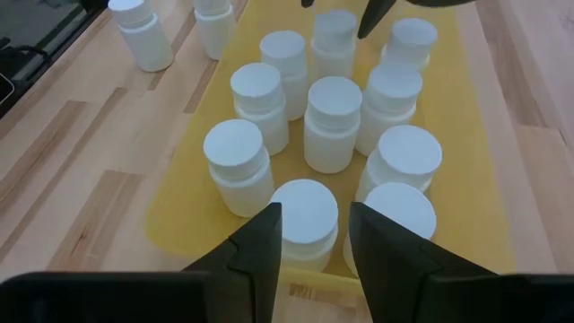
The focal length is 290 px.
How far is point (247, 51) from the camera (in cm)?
25.4
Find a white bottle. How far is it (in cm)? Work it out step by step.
Pixel: (136, 19)
Endpoints: (125, 40), (160, 23)
Span in the image = √((160 - 125)² + (40 - 23)²) = 39 px
Physical span ≈ 3.8 cm
Distance from the camera = focal length · physical span / span in the image = 290 · 3.8 / 39 = 28.3 cm
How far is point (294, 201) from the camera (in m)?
0.15
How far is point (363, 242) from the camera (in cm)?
8.9
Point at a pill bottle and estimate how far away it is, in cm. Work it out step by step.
Pixel: (256, 80)
Endpoints: (236, 113), (285, 105)
Span in the image = √((285 - 236)² + (113 - 105)²) = 50 px
Physical span ≈ 3.7 cm
Distance from the camera = focal length · physical span / span in the image = 290 · 3.7 / 50 = 21.5 cm
